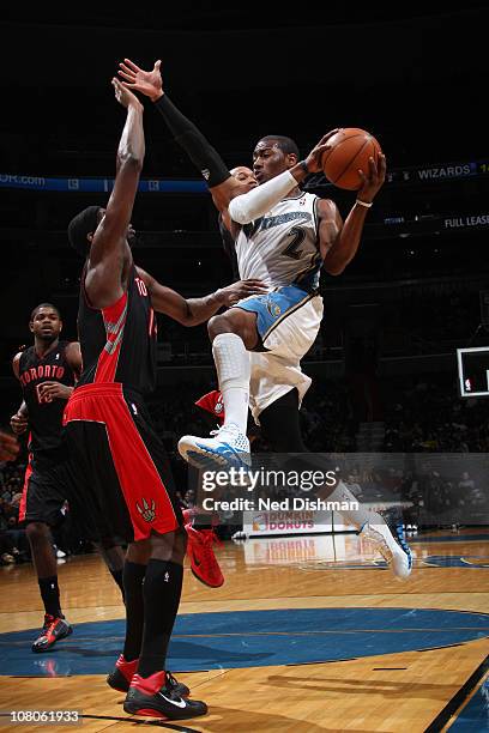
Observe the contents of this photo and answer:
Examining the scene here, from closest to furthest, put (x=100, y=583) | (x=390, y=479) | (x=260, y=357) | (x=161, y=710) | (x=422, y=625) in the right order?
1. (x=161, y=710)
2. (x=260, y=357)
3. (x=422, y=625)
4. (x=100, y=583)
5. (x=390, y=479)

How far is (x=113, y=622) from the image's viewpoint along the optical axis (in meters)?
7.24

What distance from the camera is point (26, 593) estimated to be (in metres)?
10.1

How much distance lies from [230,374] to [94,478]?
0.85 m

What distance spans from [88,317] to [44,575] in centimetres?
277

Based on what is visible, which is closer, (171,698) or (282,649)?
(171,698)

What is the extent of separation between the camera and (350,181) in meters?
4.30

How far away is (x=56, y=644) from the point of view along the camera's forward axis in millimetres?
6316

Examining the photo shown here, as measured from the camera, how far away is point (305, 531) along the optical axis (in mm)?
18094

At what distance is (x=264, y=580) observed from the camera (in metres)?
10.0

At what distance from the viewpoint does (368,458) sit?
23.3 metres

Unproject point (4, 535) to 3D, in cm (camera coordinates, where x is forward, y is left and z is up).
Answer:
(1462, 389, -274)

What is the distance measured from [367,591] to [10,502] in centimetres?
857

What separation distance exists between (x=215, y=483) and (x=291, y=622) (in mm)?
2470

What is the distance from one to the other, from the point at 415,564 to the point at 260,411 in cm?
653

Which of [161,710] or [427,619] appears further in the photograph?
[427,619]

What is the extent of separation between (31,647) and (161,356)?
21735 millimetres

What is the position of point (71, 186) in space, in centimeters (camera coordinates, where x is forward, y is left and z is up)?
(2669, 511, 533)

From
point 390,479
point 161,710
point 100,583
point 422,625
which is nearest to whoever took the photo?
point 161,710

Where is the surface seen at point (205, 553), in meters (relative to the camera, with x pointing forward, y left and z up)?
(5.28, 0.23, -1.10)

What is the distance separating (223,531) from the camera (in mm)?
17875

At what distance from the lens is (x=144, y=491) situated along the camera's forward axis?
4.12 m

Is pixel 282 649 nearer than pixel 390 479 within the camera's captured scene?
Yes
